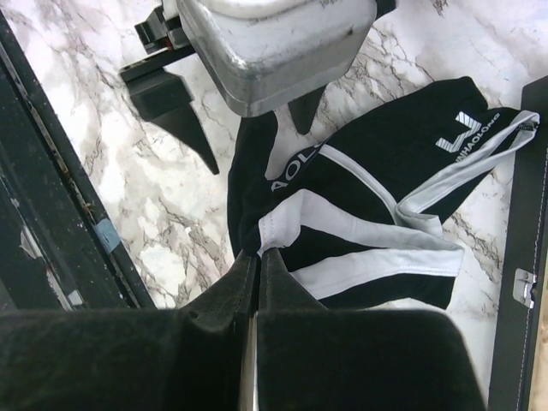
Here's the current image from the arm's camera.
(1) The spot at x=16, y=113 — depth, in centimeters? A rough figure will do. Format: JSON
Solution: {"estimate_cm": 36}
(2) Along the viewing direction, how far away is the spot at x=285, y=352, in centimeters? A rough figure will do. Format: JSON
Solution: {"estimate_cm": 3}
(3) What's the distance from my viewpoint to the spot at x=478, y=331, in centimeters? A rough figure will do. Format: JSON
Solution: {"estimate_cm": 31}
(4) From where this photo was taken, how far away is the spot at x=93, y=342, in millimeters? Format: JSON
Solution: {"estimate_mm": 33}
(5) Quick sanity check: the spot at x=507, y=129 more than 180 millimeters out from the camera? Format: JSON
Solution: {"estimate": true}
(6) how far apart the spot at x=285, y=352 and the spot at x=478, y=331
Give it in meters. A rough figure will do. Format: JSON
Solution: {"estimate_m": 0.35}
